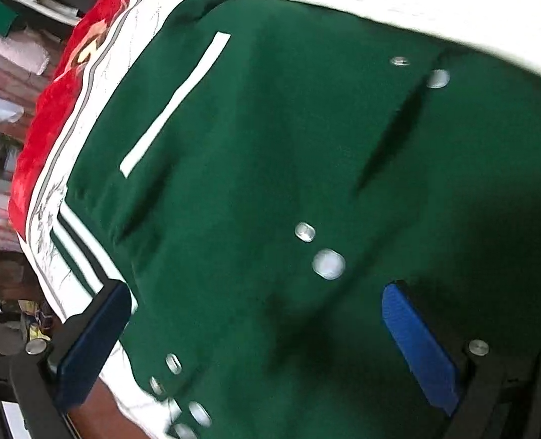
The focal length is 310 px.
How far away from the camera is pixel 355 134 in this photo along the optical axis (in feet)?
0.572

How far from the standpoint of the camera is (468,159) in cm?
13.9

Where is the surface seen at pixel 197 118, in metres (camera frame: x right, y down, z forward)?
(-0.061, -0.085, 0.246)

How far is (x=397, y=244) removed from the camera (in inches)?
6.10

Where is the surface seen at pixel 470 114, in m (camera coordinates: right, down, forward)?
(0.114, -0.056, 0.141)

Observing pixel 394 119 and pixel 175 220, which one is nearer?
pixel 394 119

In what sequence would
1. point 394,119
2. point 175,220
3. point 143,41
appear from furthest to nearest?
point 143,41 > point 175,220 > point 394,119

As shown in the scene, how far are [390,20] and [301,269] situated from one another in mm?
175

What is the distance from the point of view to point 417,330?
85 millimetres

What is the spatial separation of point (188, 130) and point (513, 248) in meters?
0.250

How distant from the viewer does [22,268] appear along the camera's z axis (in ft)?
4.692

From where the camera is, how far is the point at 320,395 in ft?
0.498

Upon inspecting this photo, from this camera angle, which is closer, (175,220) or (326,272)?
(326,272)

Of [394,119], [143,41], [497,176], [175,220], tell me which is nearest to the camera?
[497,176]

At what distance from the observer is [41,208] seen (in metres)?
0.405

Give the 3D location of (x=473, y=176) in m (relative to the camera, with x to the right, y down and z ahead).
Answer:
(0.108, -0.020, 0.137)

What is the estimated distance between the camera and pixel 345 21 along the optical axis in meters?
0.187

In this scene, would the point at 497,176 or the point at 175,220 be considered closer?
the point at 497,176

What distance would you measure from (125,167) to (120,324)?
220 millimetres

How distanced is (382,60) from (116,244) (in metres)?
0.266

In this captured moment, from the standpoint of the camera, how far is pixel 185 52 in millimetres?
274

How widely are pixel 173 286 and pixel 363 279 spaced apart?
0.137 meters

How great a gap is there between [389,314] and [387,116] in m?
0.113
